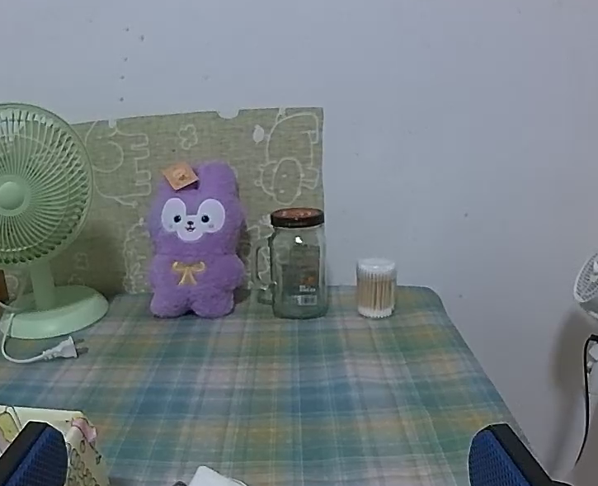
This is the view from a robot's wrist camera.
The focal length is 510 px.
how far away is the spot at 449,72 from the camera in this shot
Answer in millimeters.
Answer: 724 millimeters from the camera.
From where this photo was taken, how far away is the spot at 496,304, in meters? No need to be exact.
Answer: Roughly 0.82 meters.
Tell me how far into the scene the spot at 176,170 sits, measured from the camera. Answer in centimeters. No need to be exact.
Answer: 72 centimeters, roughly.
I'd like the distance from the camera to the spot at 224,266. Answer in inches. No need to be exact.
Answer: That's 27 inches.
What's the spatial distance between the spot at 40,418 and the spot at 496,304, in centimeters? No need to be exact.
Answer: I'd say 73 centimeters.
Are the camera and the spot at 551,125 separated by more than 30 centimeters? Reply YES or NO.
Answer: YES
